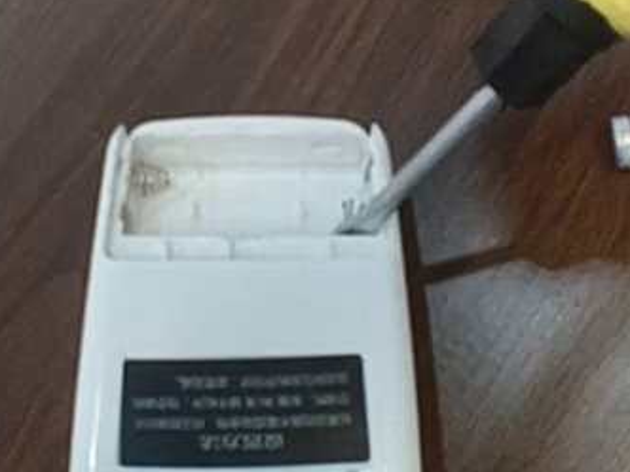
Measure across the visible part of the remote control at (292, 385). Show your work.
Actual size ≈ 5.3 cm
Edges: (76, 385), (414, 385)
Size in the image = 414 - 76 = 338 px
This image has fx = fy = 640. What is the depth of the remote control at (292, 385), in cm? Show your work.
Distance = focal length * actual size / size in the image = 640 * 5.3 / 338 = 10.0 cm
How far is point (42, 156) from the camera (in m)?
0.199
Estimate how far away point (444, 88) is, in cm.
13.6
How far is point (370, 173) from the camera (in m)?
0.117
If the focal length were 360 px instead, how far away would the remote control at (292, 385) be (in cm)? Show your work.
Distance = focal length * actual size / size in the image = 360 * 5.3 / 338 = 5.6 cm
